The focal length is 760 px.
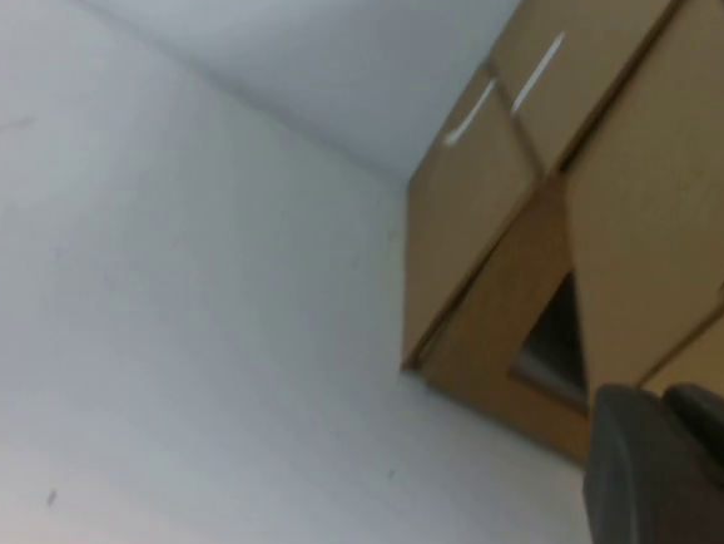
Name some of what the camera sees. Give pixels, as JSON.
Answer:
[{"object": "shoe box", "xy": [495, 196]}]

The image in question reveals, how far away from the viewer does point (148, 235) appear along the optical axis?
418 mm

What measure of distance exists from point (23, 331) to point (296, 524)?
13.9cm

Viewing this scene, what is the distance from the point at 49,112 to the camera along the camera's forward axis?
46.5 cm

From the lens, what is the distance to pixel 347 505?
0.334m

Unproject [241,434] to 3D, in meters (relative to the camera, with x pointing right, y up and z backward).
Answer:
(-0.053, -0.072, -0.335)

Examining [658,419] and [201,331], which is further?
[201,331]

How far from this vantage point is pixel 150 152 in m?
0.496

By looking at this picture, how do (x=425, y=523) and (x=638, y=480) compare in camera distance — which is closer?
(x=638, y=480)

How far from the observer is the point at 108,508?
0.904ft

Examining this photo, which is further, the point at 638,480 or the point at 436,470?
the point at 436,470

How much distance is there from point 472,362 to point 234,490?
0.181 m

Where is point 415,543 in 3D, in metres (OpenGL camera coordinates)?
(0.024, -0.120, -0.336)

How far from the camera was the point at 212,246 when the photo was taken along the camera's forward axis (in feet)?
1.451

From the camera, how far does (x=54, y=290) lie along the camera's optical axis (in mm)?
346

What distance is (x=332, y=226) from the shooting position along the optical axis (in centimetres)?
55.7

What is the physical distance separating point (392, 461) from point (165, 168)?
243mm

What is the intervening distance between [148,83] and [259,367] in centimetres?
30.0
